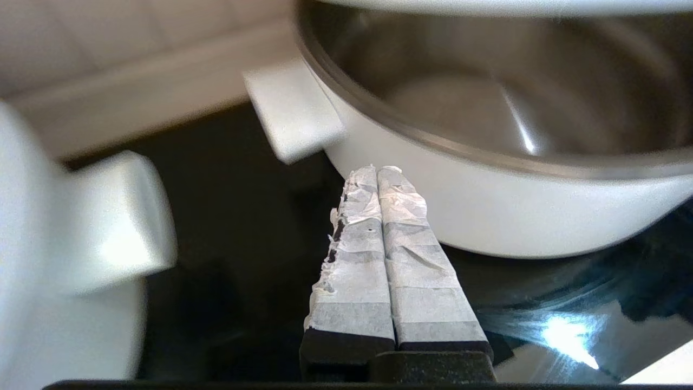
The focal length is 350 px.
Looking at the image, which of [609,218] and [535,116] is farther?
[535,116]

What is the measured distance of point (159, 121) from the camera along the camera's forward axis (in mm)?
351

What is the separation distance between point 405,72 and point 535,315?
0.257 metres

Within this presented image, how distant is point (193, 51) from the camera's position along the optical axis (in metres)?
0.372

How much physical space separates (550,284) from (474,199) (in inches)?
4.41

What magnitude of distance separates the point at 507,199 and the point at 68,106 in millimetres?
412

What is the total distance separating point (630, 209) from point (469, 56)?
233 millimetres

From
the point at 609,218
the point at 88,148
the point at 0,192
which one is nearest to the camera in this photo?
the point at 0,192

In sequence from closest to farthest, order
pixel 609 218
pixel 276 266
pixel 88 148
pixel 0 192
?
pixel 0 192 → pixel 609 218 → pixel 276 266 → pixel 88 148

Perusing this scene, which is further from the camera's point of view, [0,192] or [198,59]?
[198,59]

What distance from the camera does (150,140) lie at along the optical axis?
336 mm

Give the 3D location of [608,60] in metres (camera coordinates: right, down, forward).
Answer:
(0.243, -0.130, 0.323)

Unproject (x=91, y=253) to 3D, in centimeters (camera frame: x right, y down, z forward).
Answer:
(-12.7, 2.6, 17.3)

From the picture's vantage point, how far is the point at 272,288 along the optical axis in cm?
24.8

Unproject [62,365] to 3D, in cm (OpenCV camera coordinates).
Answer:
(-13.7, 8.0, 16.8)

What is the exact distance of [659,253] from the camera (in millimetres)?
256

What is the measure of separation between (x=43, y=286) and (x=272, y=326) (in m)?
0.125

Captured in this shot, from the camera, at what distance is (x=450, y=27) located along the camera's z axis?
0.358 meters

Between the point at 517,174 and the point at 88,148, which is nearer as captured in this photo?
the point at 517,174

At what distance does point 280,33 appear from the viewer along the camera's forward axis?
1.290 ft

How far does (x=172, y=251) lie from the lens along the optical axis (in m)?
0.267

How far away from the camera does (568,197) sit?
0.587 feet

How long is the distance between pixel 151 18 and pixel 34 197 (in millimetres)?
255
